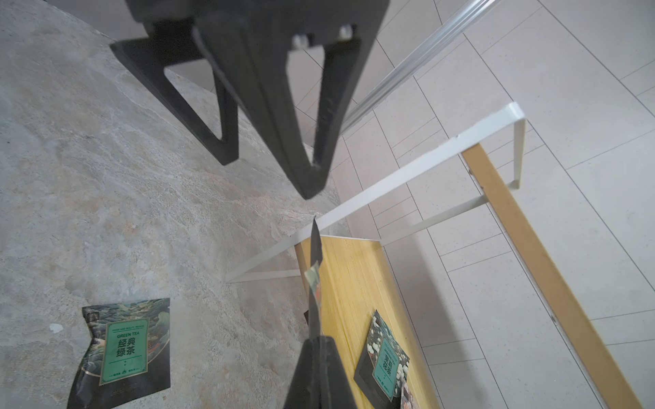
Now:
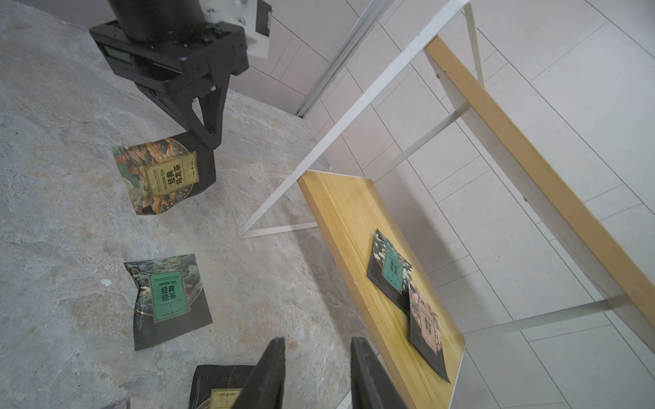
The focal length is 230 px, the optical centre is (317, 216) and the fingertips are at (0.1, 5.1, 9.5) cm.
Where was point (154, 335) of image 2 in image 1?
[94, 401]
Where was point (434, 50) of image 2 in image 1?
[473, 159]
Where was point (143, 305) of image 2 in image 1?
[91, 362]
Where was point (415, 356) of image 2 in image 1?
out of view
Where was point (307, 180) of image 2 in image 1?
[306, 247]
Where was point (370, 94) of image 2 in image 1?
[403, 176]
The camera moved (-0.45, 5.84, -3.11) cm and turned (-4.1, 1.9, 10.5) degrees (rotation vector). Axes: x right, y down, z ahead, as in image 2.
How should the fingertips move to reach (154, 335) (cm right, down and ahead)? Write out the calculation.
In image 1: (94, 401)
Lens distortion: small
With the camera's turn undone = (94, 401) rotated by (4.1, -1.9, -10.5) degrees = (128, 416)
Disparity in y = 416 - 335 = 81 px
Pixels from centre = 416 - 216 = 200 px
Depth = (focal length * move down - pixels from centre * move ahead) / disparity = (230 * 5.84 - 200 * (-3.11)) / 81 = (1343.2 - (-622)) / 81 = 1965.2 / 81 = 24.3 cm
Right of the camera ≈ -17.3 cm
Down from the camera ≈ 11.7 cm
Offset = (right, down, depth) - fingertips = (-17.3, 11.7, 24.3) - (0.1, 5.1, 9.5) = (-17.4, 6.6, 14.8) cm
Between the fingers? no
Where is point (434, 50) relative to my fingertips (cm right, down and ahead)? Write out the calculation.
In image 1: (473, 159)
Lens distortion: small, but non-square pixels can throw off triangulation
Depth by eye ≈ 18.6 cm
Right of the camera ≈ 9.5 cm
Down from the camera ≈ -12.6 cm
Offset = (right, down, depth) - fingertips = (9.5, -12.6, 18.6) - (0.1, 5.1, 9.5) = (9.4, -17.7, 9.1) cm
Between the fingers? no
